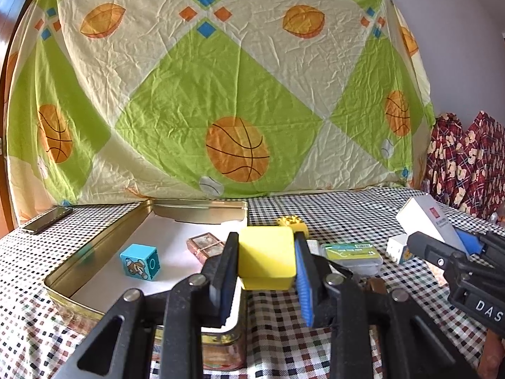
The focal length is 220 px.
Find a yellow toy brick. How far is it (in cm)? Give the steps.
Location: (300, 225)
Edges: (281, 217), (308, 230)
Size in the image = √((308 - 281)² + (230 - 217)²) = 30 px
Real size ≈ 4.8 cm
Distance from the camera = focal length · real size / size in the image = 220 · 4.8 / 30 = 35.2 cm
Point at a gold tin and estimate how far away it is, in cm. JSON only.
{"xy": [223, 349], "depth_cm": 11.2}
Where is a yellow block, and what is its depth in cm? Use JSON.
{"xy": [267, 255], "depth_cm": 10.5}
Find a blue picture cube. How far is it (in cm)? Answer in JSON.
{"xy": [139, 260], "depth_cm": 20.8}
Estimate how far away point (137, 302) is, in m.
0.061
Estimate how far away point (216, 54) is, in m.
0.450
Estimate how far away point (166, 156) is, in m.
0.482
